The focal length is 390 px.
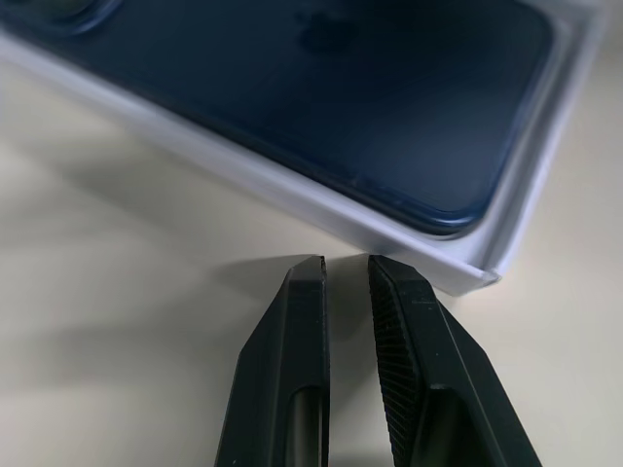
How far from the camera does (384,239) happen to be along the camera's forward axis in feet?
0.289

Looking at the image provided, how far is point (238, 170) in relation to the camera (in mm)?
93

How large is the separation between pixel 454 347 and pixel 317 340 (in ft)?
0.075

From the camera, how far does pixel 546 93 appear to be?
0.100 m

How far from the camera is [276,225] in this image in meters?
0.103

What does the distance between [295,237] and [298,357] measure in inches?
1.80

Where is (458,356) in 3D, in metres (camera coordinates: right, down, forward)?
(0.024, 0.020, 0.062)

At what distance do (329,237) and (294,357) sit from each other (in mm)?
46

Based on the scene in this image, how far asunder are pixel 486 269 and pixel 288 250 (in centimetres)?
4.8

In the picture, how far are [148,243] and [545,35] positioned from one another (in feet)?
0.404

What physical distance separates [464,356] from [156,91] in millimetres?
85

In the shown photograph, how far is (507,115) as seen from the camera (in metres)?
0.095

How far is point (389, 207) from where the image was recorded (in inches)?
3.35

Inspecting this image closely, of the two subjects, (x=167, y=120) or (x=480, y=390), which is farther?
(x=167, y=120)

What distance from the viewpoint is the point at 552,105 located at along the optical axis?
0.098 m

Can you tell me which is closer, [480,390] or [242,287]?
[480,390]

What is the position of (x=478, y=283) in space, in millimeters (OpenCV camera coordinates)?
(37, 11, 85)

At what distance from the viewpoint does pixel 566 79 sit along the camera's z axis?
101mm

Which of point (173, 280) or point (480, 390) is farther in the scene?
point (173, 280)

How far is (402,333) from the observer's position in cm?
6.5

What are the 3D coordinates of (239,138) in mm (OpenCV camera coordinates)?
(-16, -22, 87)
